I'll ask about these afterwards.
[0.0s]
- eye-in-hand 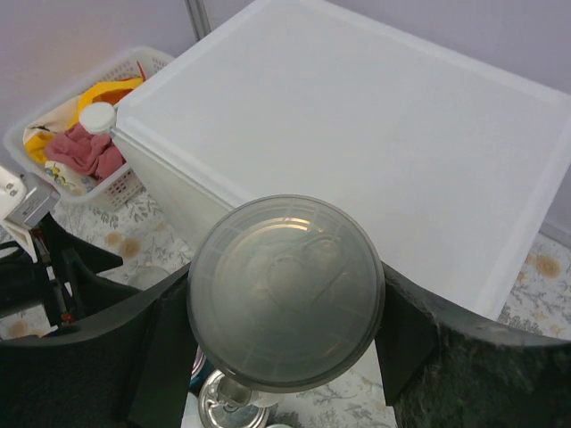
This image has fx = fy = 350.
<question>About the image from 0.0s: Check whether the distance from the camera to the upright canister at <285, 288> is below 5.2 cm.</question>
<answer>no</answer>
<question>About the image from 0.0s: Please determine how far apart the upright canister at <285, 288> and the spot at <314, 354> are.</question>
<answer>2.1 cm</answer>
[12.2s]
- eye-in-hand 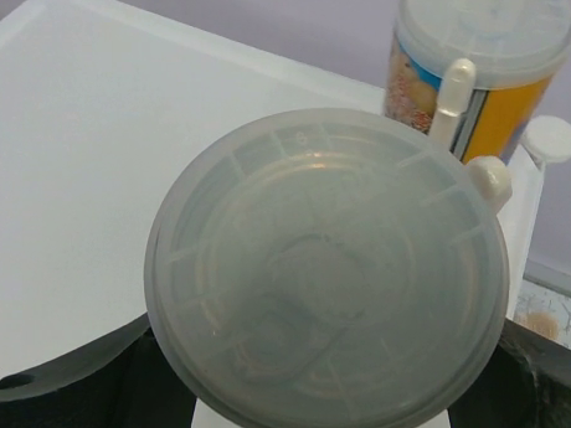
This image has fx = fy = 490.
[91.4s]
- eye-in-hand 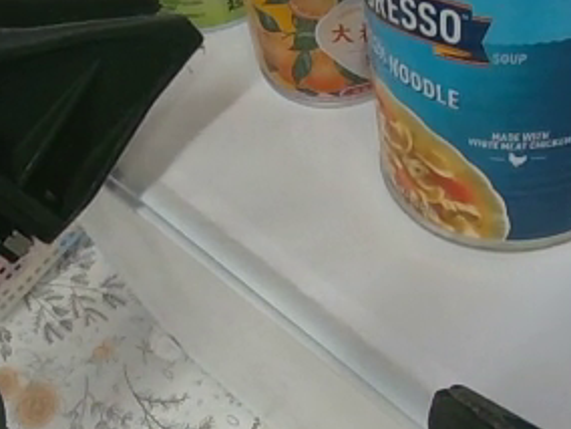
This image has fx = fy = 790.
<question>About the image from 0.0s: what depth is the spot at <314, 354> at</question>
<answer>10.2 cm</answer>
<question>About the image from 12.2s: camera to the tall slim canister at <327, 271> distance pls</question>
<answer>8.5 cm</answer>
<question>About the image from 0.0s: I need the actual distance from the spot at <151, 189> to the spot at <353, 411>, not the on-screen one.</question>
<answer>41.4 cm</answer>
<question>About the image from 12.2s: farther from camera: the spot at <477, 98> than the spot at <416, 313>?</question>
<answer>yes</answer>
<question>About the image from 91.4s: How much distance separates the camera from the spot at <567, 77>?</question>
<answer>19.4 cm</answer>
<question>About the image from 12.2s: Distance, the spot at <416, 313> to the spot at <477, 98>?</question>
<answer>11.7 cm</answer>
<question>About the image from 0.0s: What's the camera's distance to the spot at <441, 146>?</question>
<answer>32.8 cm</answer>
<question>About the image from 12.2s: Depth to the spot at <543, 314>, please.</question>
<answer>57.1 cm</answer>
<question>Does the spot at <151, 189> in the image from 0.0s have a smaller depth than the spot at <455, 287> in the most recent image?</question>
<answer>no</answer>
